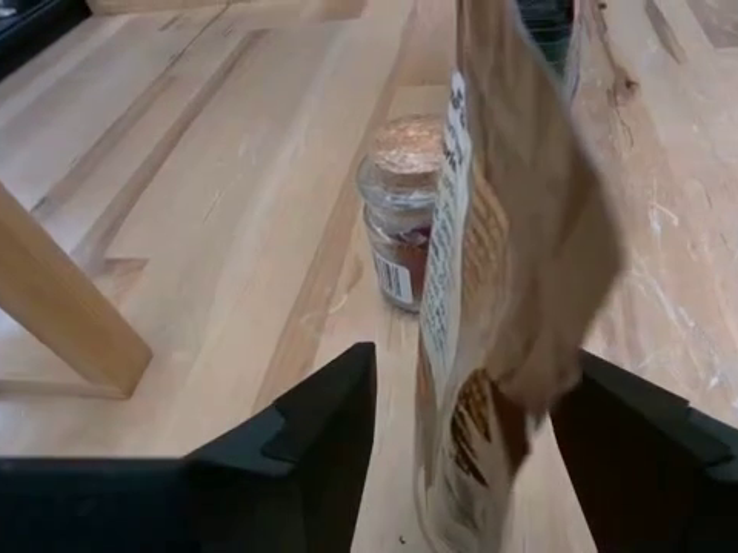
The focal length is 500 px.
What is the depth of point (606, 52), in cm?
28.6
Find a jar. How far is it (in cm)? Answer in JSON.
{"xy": [403, 160], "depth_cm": 14.0}
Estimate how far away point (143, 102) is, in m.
0.32
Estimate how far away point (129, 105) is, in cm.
32.0
